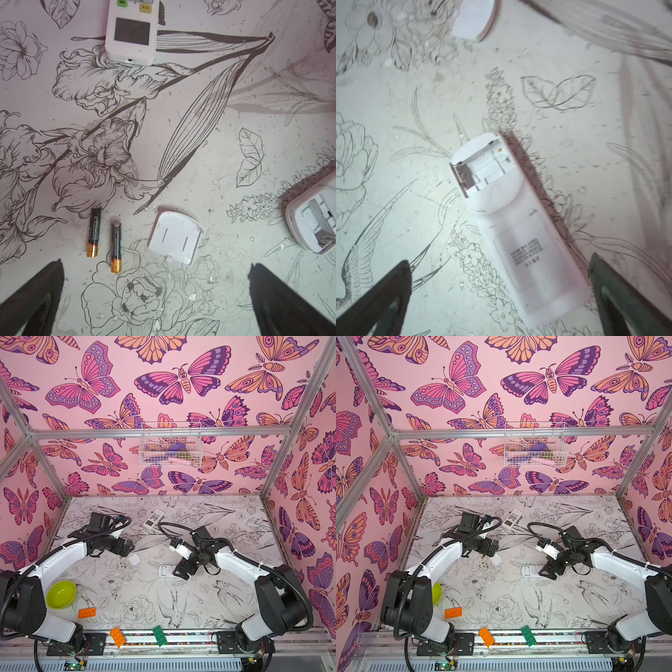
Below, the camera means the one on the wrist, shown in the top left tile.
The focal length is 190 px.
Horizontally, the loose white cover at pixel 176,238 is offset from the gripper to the right.
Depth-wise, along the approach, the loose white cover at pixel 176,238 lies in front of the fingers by 8.5 cm.
